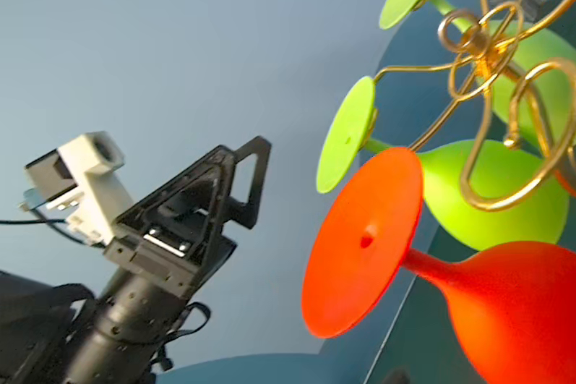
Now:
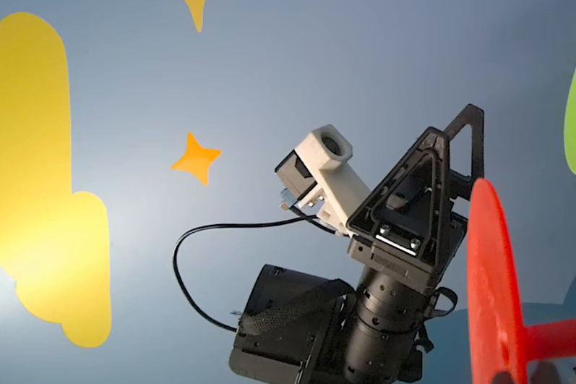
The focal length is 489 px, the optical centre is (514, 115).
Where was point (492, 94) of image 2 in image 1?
[273, 138]
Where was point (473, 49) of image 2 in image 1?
[259, 93]
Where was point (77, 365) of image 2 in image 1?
out of view
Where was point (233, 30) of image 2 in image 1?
out of view
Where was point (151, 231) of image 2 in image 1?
out of view
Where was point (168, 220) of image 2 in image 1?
out of view
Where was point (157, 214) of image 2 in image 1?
out of view
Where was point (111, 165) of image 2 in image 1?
out of view
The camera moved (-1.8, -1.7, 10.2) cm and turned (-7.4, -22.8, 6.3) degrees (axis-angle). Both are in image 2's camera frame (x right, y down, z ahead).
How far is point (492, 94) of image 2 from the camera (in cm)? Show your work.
In image 1: (273, 138)
Lens distortion: small
Without the rotation = (273, 138) rotated by (7.4, 22.8, -6.3) degrees = (485, 88)
Shift in x = 485 - 492 = -7 px, too small to triangulate
Estimated depth ≈ 71.6 cm
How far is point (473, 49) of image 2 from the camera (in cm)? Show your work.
In image 1: (259, 93)
Lens distortion: small
Without the rotation = (259, 93) rotated by (7.4, 22.8, -6.3) degrees = (468, 50)
Shift in x = 468 - 473 = -5 px, too small to triangulate
Estimated depth ≈ 70.2 cm
